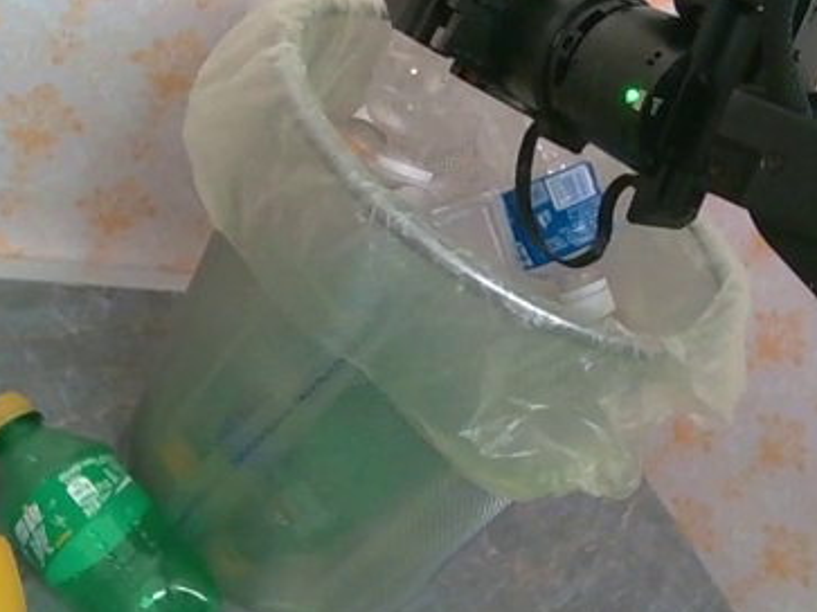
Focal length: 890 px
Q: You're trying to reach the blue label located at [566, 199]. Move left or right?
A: right
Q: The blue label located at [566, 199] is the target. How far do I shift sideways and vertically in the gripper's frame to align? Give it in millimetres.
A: 59 mm to the right, 122 mm down
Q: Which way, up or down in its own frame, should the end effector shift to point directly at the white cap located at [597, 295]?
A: down
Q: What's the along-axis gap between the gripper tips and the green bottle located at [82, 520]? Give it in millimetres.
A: about 253 mm
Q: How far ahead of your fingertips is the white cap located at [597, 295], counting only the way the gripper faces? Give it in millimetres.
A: about 396 mm
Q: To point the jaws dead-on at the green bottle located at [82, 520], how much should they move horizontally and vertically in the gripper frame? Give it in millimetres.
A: 182 mm to the left, 232 mm down
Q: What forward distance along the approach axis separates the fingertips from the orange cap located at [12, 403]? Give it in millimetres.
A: about 311 mm
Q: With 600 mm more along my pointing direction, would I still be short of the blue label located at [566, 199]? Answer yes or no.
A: no
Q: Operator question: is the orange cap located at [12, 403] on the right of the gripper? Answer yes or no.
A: no
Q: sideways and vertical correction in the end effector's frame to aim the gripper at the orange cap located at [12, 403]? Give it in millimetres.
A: 237 mm to the left, 206 mm down
